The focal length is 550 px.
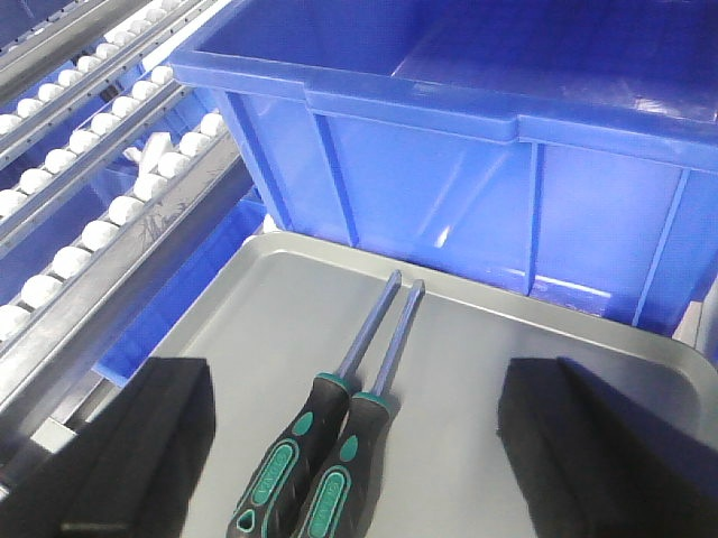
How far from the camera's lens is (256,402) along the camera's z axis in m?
0.38

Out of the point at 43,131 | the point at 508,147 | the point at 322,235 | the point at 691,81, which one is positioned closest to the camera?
the point at 508,147

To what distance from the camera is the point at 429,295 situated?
0.41m

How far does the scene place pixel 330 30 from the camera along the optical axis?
50.0 centimetres

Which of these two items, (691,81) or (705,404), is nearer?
(705,404)

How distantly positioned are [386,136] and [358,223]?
0.10m

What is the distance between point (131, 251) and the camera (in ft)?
1.55

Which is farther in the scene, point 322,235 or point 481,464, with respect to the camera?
point 322,235

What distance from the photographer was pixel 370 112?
30.4cm

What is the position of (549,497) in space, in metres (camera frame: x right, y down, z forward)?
(0.029, 0.038, 0.086)

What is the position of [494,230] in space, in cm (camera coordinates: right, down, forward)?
(8.6, -1.3, 35.3)

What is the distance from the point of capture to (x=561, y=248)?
335mm

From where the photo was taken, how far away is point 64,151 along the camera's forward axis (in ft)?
2.14

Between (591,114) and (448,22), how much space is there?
448 mm

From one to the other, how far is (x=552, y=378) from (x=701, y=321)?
0.999 ft

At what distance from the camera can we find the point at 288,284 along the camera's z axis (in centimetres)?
43.8

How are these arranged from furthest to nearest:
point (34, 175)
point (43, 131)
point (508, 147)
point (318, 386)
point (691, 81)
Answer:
point (43, 131) > point (34, 175) > point (691, 81) > point (318, 386) > point (508, 147)

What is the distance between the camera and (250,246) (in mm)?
463

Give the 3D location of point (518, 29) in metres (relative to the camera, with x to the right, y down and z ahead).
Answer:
(0.178, -0.245, 0.621)

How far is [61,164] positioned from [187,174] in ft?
0.72

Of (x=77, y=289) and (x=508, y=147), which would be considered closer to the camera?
(x=508, y=147)

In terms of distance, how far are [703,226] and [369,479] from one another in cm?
22.6

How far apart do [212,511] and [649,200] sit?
11.82 inches
